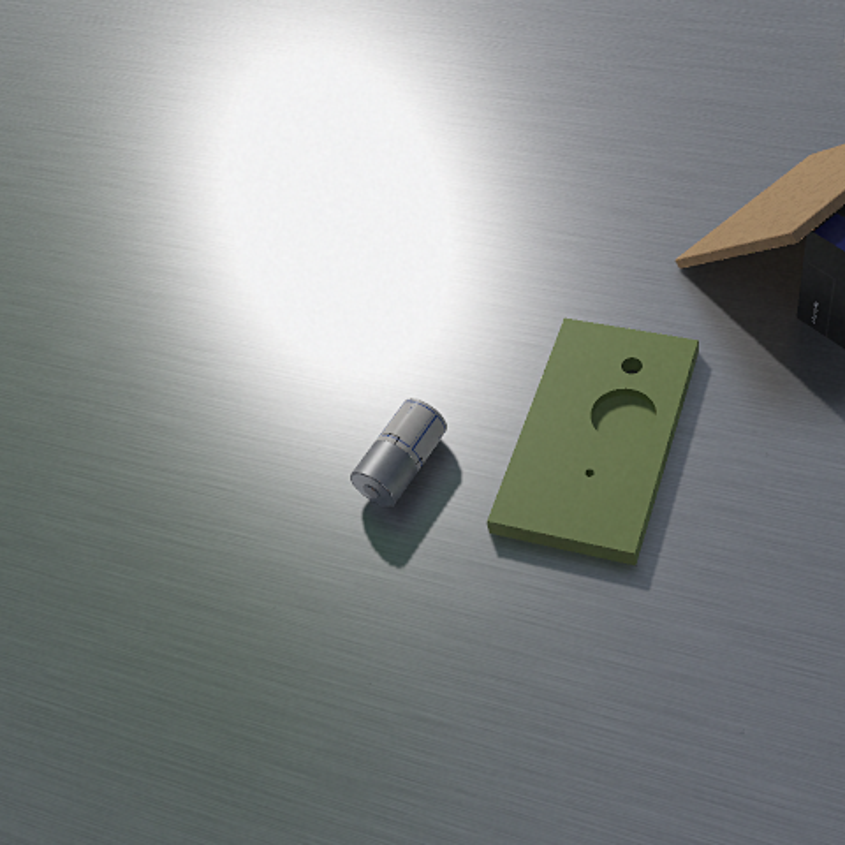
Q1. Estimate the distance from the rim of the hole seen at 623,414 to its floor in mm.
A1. 6

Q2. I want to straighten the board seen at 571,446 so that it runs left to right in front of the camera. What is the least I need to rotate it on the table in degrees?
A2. 70

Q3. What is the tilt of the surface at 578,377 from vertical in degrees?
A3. 90

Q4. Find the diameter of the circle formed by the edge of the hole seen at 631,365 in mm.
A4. 11

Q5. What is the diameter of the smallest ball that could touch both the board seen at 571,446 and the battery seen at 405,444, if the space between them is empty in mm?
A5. 37

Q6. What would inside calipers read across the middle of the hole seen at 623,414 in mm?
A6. 33

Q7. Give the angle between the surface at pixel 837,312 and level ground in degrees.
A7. 90

